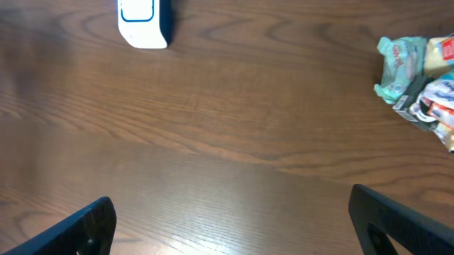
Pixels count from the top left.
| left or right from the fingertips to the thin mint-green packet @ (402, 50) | Right. |
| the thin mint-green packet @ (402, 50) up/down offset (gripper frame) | Up 3.1 centimeters. |
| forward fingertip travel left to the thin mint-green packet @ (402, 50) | 30.9 centimeters. |
